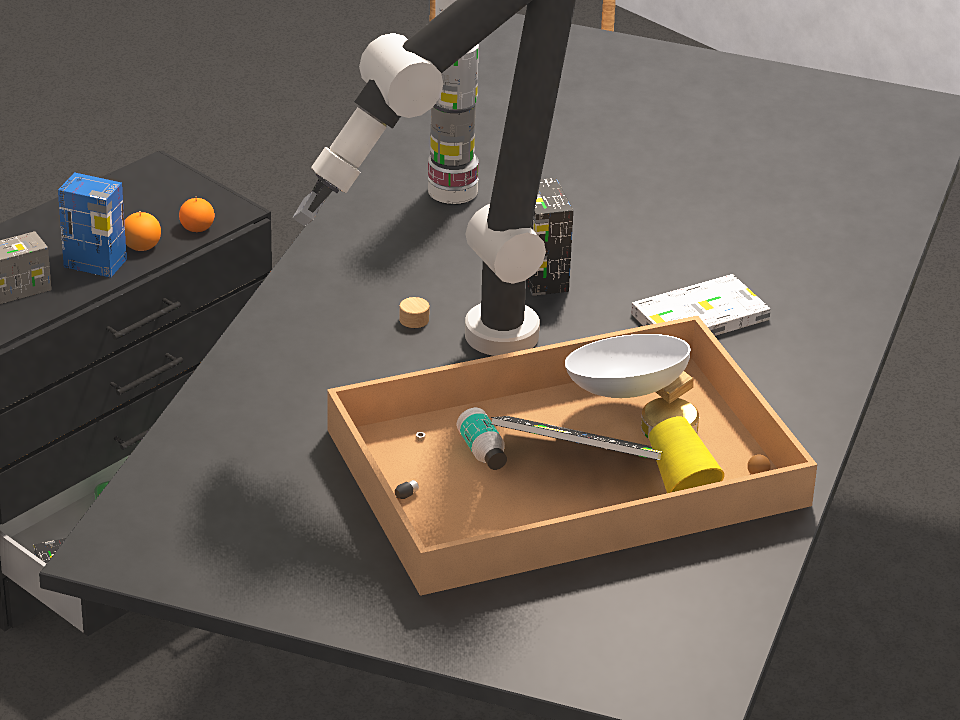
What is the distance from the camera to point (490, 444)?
3.743 metres

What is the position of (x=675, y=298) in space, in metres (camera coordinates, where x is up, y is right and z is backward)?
(0.098, 0.311, -4.108)

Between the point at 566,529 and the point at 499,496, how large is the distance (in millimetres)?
177

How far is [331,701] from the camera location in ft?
15.272

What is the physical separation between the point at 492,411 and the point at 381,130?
467 millimetres

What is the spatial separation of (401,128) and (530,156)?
77.5cm

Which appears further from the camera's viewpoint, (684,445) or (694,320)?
(694,320)

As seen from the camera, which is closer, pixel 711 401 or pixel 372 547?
pixel 372 547

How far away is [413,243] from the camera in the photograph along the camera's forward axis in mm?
4262

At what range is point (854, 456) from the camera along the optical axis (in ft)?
17.383

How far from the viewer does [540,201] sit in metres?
4.087

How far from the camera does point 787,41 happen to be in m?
6.538

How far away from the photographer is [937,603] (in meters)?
4.924

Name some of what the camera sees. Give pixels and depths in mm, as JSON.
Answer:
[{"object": "can", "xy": [452, 136], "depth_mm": 4292}, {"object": "block", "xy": [304, 211], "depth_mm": 3712}]

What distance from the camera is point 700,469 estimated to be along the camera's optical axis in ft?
11.947

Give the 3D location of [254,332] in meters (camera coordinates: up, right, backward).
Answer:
(0.043, -0.352, -4.038)

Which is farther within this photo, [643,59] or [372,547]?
[643,59]

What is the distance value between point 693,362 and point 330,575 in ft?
2.466
